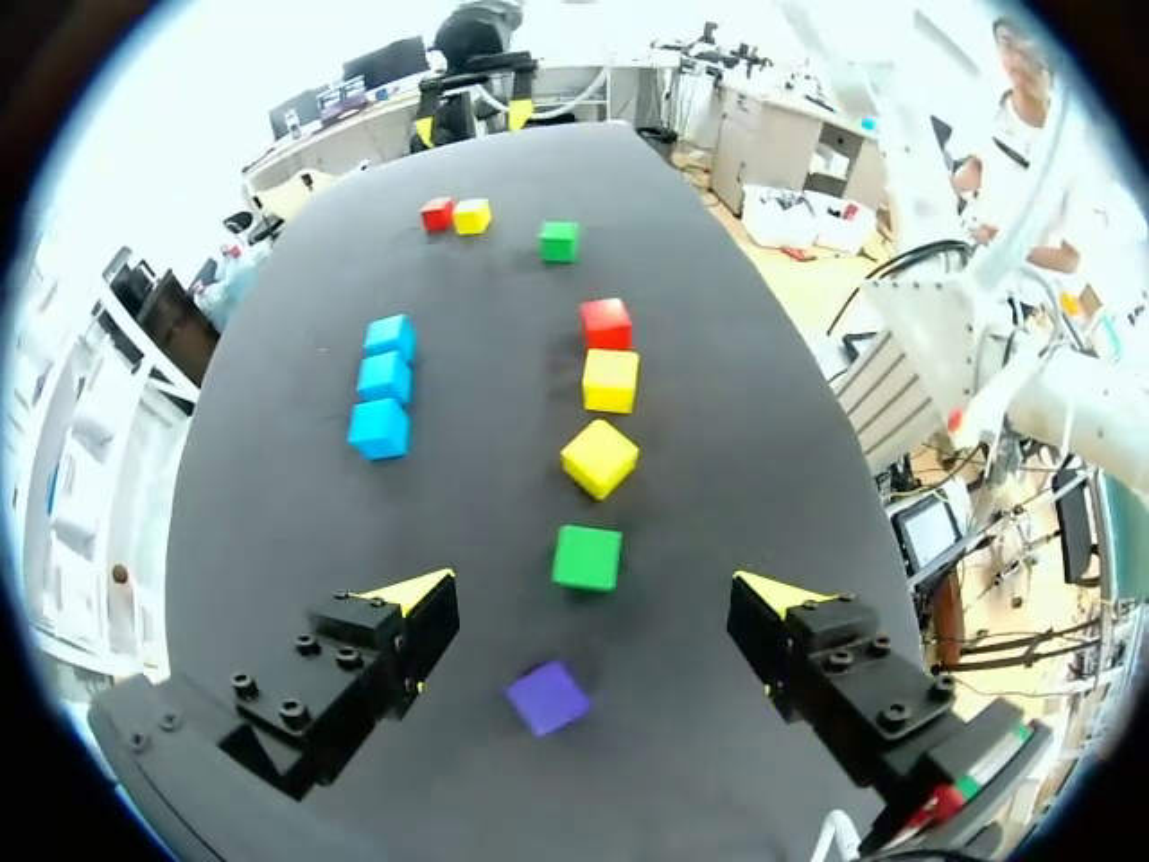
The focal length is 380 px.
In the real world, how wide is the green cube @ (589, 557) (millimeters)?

~35mm

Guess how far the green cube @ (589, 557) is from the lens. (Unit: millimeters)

~186mm

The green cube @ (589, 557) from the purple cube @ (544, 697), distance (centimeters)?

~7.7cm

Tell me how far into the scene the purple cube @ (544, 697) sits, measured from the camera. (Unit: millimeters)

~152mm

